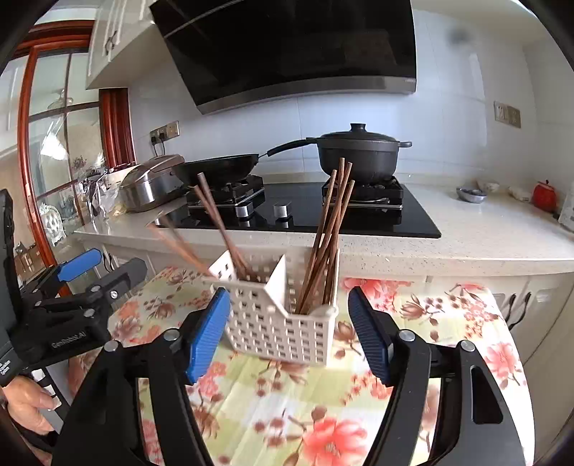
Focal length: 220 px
In camera coordinates, the spot at pixel (234, 417) has a depth of 201 millimeters.
The floral tablecloth at pixel (287, 394) sits 232 millimeters from the camera.
Measured in 3D, the distance from the floral tablecloth at pixel (287, 394) to the white perforated holder at pixel (280, 322) is 106 millimeters.
The straight-line distance between the spot at pixel (233, 60) and the spot at pixel (302, 159) is 514 millimeters.
